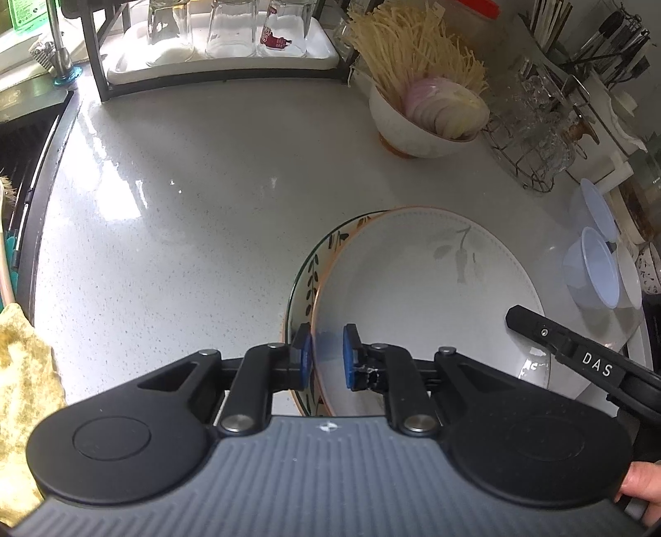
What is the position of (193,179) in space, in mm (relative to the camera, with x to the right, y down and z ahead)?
(-113, -66, 232)

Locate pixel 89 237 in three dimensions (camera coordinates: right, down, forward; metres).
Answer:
(-0.188, -0.018, 0.189)

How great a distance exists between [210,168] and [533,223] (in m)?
0.383

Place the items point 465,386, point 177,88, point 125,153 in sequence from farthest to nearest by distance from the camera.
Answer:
point 177,88, point 125,153, point 465,386

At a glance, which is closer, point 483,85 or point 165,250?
point 165,250

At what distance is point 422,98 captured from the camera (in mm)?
217

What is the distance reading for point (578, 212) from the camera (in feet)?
1.215

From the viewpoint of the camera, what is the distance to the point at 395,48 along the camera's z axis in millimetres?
223

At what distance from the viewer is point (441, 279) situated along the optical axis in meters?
0.212

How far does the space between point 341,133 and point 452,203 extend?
13.6cm

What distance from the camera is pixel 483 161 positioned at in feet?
1.177

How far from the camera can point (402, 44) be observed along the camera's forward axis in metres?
0.222

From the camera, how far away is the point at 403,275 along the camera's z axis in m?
0.202

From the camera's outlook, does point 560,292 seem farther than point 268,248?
Yes

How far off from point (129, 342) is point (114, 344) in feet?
0.040

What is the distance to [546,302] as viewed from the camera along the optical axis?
0.297 meters

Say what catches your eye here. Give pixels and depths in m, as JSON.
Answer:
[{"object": "leaf-patterned plate", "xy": [308, 285], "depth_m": 0.162}]

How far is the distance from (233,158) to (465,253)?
0.205 meters
